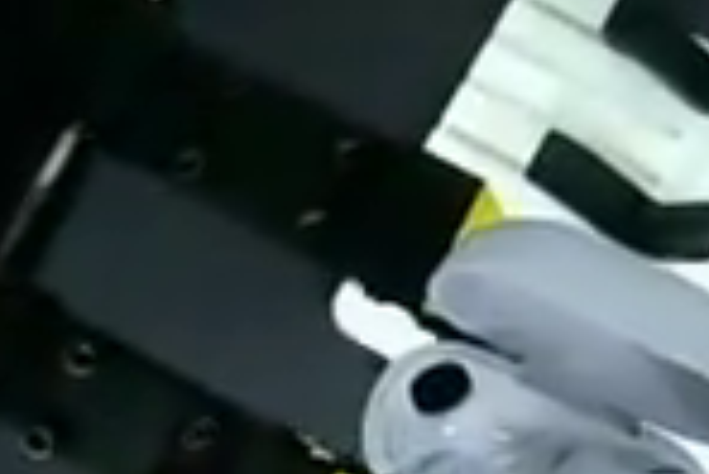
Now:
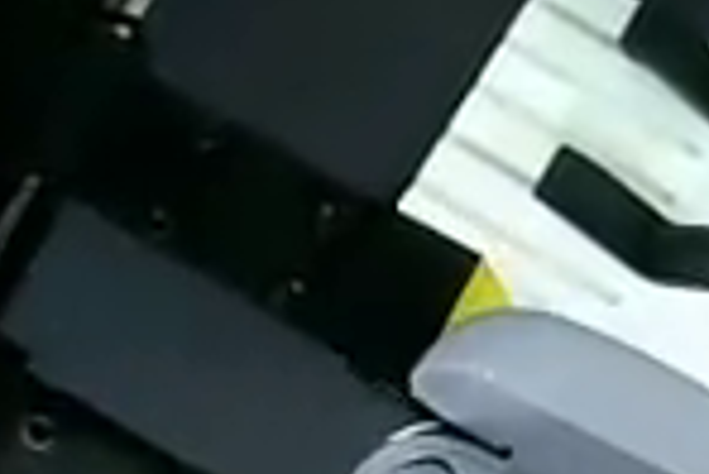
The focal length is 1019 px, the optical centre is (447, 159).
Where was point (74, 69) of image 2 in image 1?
[108, 30]
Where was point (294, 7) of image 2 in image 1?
[290, 10]
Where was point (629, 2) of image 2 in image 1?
out of view
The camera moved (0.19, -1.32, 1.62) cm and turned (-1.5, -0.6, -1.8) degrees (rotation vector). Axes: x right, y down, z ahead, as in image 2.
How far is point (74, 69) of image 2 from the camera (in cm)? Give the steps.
Match in image 1: (108, 30)
Lens distortion: too large to triangulate
Depth: about 12.5 cm
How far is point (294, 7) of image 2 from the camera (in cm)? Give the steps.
Match in image 1: (290, 10)
Lens distortion: small
Without the rotation = (290, 10) rotated by (1.5, 0.6, 1.8) degrees = (305, -22)
Disparity in y = -22 - 7 = -29 px
Pixels from centre = -22 - 159 = -181 px
Depth = (focal length * move down - pixels from centre * move ahead) / disparity = (1019 * (-1.32) - (-181) * 1.62) / (-29) = (-1345.08 - (-293.22)) / (-29) = -1051.86 / (-29) = 36.3 cm
